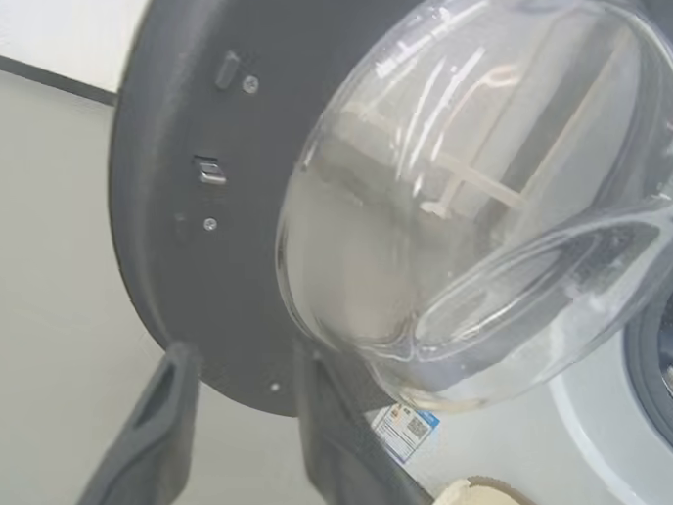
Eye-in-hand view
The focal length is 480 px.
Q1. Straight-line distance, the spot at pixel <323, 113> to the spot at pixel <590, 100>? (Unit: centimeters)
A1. The distance of the spot at pixel <323, 113> from the spot at pixel <590, 100> is about 13.7 centimeters.

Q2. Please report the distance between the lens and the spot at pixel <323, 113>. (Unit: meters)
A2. The estimated depth of the spot at pixel <323, 113> from the camera is 0.239 meters.

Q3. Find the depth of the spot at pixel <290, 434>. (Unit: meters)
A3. The estimated depth of the spot at pixel <290, 434> from the camera is 0.629 meters.

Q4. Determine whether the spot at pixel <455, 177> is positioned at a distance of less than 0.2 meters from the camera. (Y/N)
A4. N

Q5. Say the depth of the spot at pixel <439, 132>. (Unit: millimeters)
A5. The distance between the lens and the spot at pixel <439, 132> is 228 millimeters.

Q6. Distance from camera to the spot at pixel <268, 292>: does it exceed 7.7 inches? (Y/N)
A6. Y

